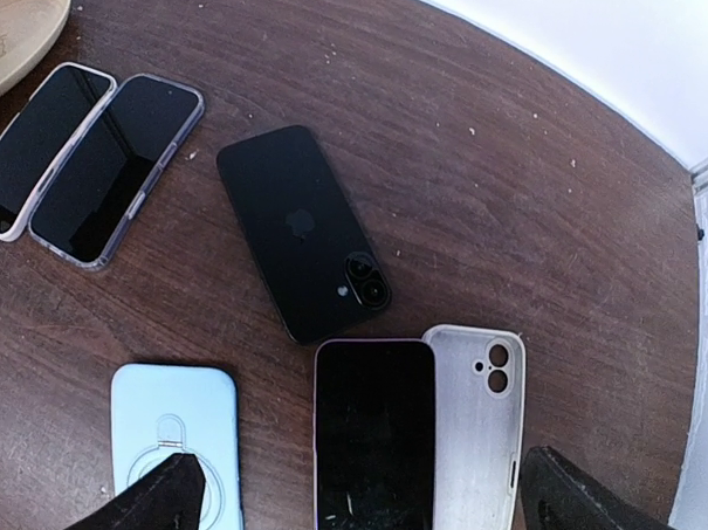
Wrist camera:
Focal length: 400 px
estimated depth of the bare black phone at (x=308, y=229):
9.9 in
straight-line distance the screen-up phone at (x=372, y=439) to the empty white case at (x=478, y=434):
2.9 in
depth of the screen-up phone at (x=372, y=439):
8.5 in
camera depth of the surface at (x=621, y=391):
10.7 in
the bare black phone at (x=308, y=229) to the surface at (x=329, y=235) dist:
0.5 in
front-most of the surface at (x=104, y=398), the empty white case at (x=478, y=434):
the surface at (x=104, y=398)
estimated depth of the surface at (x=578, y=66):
15.0 in
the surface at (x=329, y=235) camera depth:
10.0 in
